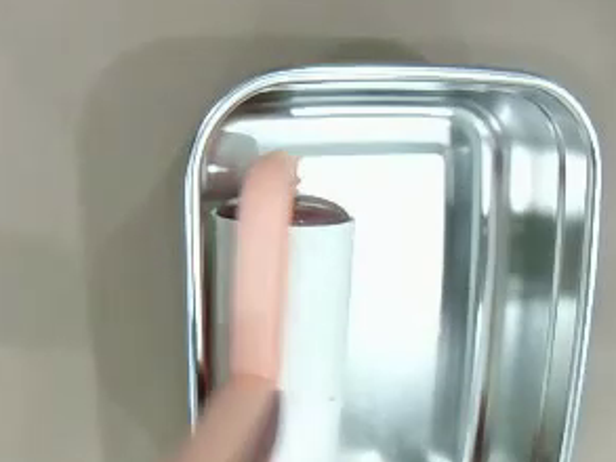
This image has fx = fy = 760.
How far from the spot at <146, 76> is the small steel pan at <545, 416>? approximately 176 mm
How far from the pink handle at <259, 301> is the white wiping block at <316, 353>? approximately 30 mm
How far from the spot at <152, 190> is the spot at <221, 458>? approximately 102 mm
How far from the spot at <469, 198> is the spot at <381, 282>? approximately 45 mm
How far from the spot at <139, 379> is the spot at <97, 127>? approximately 88 mm
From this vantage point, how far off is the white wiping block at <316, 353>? approximately 223 mm
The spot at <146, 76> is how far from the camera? approximately 240 mm
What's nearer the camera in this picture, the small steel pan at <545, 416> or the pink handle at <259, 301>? the pink handle
